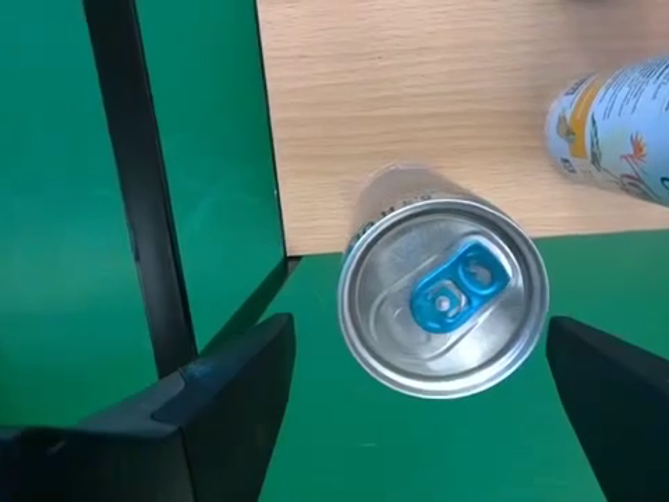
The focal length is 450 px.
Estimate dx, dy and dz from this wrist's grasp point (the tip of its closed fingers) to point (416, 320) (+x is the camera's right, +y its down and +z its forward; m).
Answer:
(0.000, -0.002, 0.011)

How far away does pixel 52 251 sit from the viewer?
313 mm

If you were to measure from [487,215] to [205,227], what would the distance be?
0.727ft

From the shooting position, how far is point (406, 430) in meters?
0.320

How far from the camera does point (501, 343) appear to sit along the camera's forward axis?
0.120m

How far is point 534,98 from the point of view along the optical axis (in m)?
0.220

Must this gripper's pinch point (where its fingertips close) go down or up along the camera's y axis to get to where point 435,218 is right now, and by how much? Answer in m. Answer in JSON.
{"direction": "up", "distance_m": 0.029}

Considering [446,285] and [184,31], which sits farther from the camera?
[184,31]

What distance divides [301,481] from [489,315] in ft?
0.903

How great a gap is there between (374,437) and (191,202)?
8.08 inches

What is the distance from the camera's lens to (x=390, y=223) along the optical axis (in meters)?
0.116

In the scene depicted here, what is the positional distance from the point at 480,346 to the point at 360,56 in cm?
16.3

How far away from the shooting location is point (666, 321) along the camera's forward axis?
0.285 meters

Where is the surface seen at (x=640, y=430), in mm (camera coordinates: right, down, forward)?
(51, 30, 70)

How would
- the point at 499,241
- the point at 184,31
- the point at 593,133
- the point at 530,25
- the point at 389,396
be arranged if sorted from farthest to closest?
the point at 389,396 → the point at 184,31 → the point at 530,25 → the point at 593,133 → the point at 499,241

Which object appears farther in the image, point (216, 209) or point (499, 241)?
point (216, 209)

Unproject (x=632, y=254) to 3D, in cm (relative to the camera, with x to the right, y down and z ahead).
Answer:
(19.6, 0.2, 27.7)

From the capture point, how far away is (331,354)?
0.313m

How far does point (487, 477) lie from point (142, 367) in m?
0.261

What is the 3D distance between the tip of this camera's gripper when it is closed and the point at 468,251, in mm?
25

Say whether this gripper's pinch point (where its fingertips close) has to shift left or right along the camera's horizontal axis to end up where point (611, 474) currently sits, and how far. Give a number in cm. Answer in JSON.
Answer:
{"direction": "right", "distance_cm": 3.0}

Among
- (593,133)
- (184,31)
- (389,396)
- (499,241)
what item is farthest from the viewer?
(389,396)

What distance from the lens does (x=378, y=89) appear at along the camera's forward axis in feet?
0.745

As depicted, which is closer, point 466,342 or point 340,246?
point 466,342

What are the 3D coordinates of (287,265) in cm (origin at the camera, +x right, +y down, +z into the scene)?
(-2.6, 0.8, 25.8)

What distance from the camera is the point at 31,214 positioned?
0.308m

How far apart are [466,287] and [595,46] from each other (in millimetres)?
176
